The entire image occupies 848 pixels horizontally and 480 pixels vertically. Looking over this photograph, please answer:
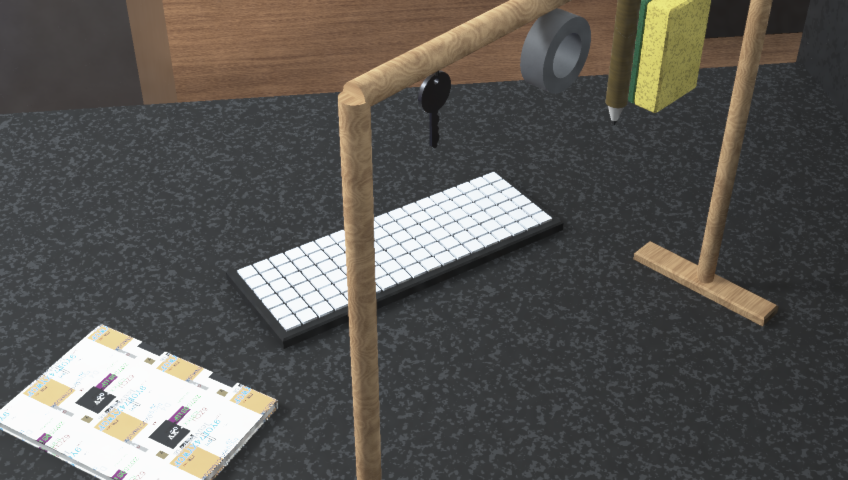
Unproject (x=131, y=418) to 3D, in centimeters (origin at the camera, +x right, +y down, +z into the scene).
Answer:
(-27.0, 16.5, 103.4)

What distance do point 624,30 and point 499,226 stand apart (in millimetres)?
441

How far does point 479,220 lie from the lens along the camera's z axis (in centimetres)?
126.7

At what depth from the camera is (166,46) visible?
2.370 metres

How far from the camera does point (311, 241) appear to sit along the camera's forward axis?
1240mm

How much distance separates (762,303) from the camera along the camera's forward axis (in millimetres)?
1164

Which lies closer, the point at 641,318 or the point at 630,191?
the point at 641,318

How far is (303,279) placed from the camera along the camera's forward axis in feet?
3.885

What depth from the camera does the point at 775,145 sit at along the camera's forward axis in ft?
4.669

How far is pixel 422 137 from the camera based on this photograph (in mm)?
1435

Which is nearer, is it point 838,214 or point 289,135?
point 838,214

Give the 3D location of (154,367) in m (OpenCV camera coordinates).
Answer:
(-0.261, 0.124, 1.087)

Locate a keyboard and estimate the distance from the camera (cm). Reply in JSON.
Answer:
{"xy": [405, 255], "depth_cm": 121.7}

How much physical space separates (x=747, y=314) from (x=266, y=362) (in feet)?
1.621

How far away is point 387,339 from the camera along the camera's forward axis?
3.728ft

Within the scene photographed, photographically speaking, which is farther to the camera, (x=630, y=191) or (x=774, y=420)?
(x=630, y=191)

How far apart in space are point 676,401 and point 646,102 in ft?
0.998

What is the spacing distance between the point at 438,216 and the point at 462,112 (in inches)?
9.94

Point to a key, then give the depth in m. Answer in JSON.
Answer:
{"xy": [433, 100], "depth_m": 0.699}
